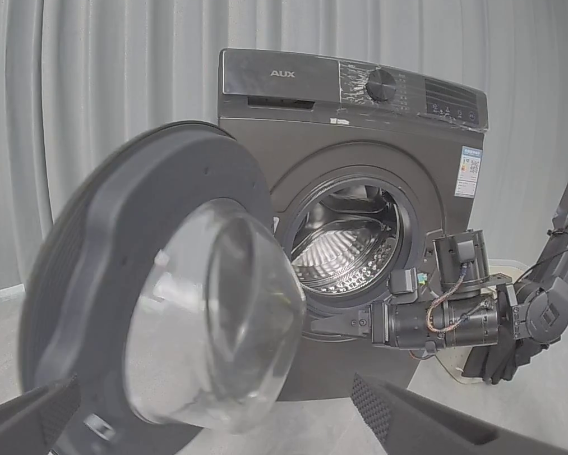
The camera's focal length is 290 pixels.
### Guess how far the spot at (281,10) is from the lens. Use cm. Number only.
91.5

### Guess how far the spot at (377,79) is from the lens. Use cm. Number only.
51.3

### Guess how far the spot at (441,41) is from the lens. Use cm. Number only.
109.3

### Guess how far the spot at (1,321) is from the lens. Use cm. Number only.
75.6

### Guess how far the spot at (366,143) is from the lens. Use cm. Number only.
56.2

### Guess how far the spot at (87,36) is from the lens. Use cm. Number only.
73.8

